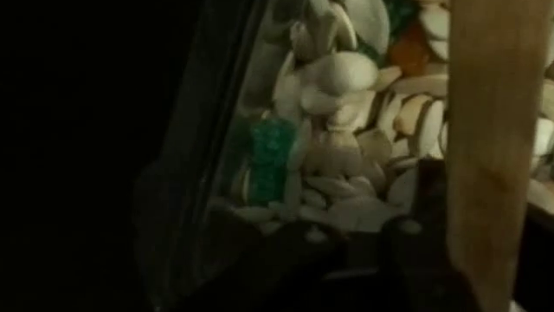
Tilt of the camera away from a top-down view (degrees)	19
